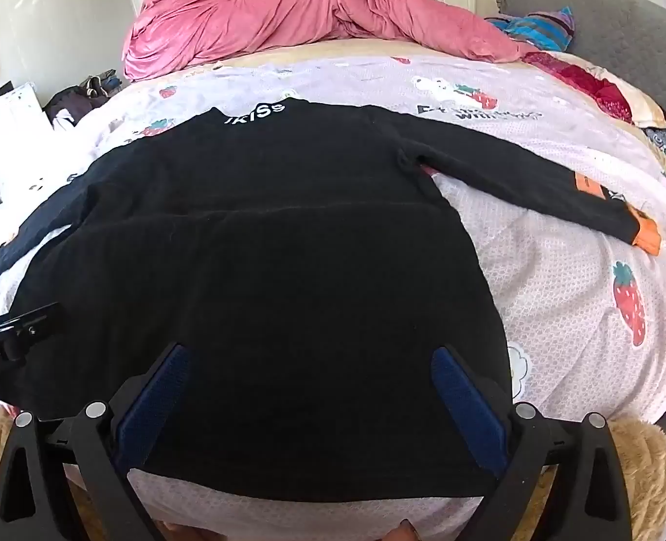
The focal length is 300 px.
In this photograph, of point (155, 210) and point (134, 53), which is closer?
point (155, 210)

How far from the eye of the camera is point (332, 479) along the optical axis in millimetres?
124

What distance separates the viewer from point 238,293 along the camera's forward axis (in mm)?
180

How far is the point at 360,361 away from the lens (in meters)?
0.152

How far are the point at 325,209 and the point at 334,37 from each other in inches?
47.91

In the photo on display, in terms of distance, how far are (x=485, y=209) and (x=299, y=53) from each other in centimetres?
86.8

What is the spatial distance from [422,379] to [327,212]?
0.132 metres

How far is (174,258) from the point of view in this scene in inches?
7.86

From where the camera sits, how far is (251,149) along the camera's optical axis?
0.314 m

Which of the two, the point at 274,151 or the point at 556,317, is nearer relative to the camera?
the point at 556,317

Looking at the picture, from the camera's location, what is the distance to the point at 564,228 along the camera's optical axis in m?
0.210

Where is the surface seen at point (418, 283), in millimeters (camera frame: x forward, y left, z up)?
(173, -51, -8)

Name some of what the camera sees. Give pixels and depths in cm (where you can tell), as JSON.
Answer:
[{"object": "orange cuff", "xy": [649, 233]}, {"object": "tan rug", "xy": [643, 471]}, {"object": "grey headboard", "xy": [614, 18]}, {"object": "pale printed sheet", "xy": [581, 314]}, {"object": "bunched pink duvet", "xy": [303, 12], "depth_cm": 83.0}]

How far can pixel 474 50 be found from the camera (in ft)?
2.160

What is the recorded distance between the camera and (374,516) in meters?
0.118

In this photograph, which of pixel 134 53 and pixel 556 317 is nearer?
pixel 556 317

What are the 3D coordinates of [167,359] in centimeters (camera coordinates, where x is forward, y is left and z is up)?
(9.5, 6.1, -3.4)

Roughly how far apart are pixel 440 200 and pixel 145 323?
23.9 centimetres
